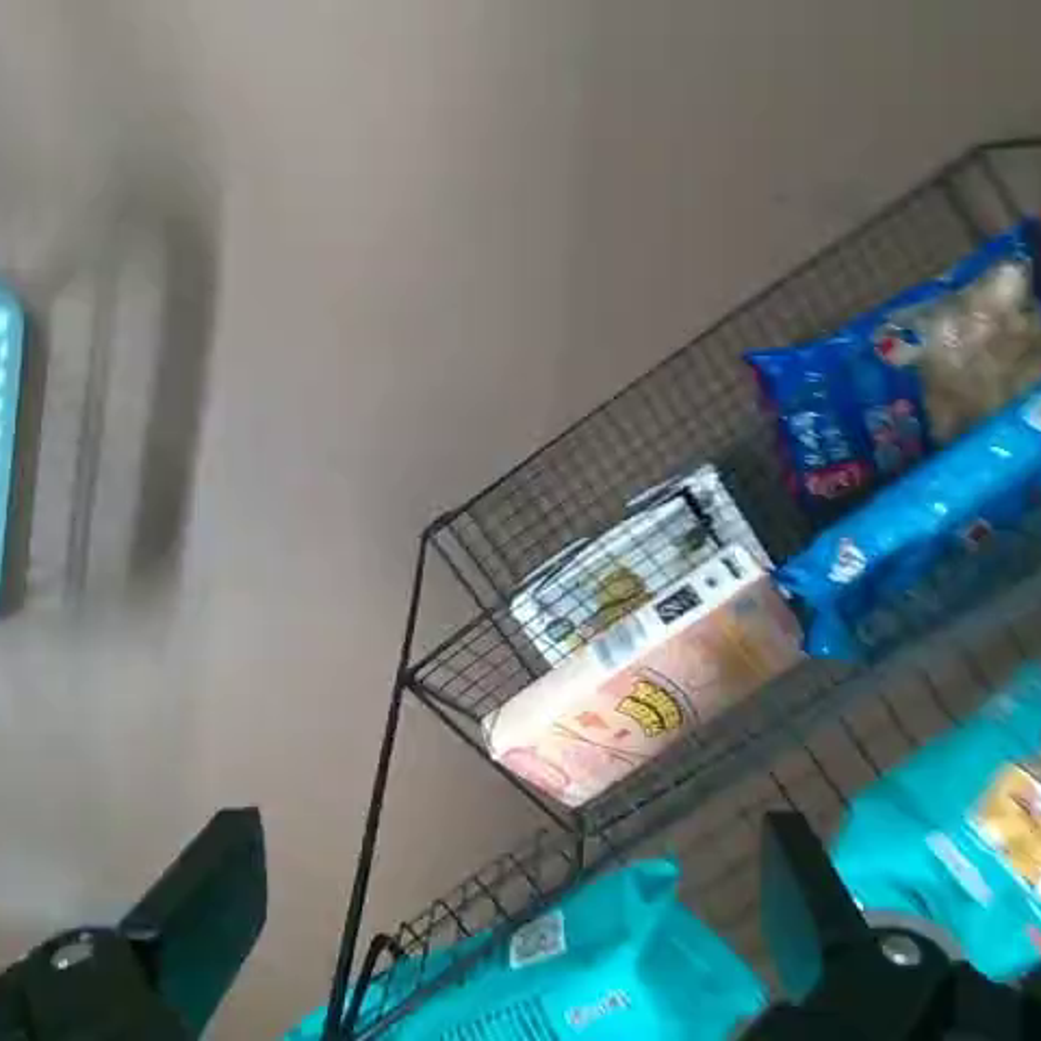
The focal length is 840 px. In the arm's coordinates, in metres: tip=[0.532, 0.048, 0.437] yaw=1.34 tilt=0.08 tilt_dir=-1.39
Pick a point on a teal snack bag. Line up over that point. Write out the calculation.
Teal snack bag: pixel (1035, 823)
Where the gripper would land: (598, 511)
Offset right in the picture ≈ 0.116 m
Offset up in the picture ≈ -0.023 m
Picture right, in the arm's axes = (cos(yaw), sin(yaw)) = (cos(1.34), sin(1.34)) = (0.229, 0.973)
Picture up, in the arm's axes = (-sin(yaw), cos(yaw)) = (-0.973, 0.229)
Move = offset right · picture right + offset up · picture up = 0.116 · (0.229, 0.973) + (-0.023) · (-0.973, 0.229) = (0.049, 0.108) m
Target = tip + move = (0.532, 0.048) + (0.049, 0.108) = (0.581, 0.156) m
Length of the move = √(0.049² + 0.108²) = 0.119 m
Lined up to begin with (within 0.02 m)? 0.119 ≥ 0.02, so no
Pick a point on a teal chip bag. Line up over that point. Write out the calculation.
Teal chip bag: pixel (617, 964)
Where the gripper would land: (598, 511)
Offset right in the picture ≈ 0.017 m
Offset up in the picture ≈ -0.065 m
Picture right, in the arm's axes = (cos(yaw), sin(yaw)) = (cos(1.34), sin(1.34)) = (0.229, 0.973)
Picture up, in the arm's axes = (-sin(yaw), cos(yaw)) = (-0.973, 0.229)
Move = offset right · picture right + offset up · picture up = 0.017 · (0.229, 0.973) + (-0.065) · (-0.973, 0.229) = (0.067, 0.002) m
Target = tip + move = (0.532, 0.048) + (0.067, 0.002) = (0.599, 0.050) m
Length of the move = √(0.067² + 0.002²) = 0.067 m
Lined up to begin with (within 0.02 m)? 0.067 ≥ 0.02, so no
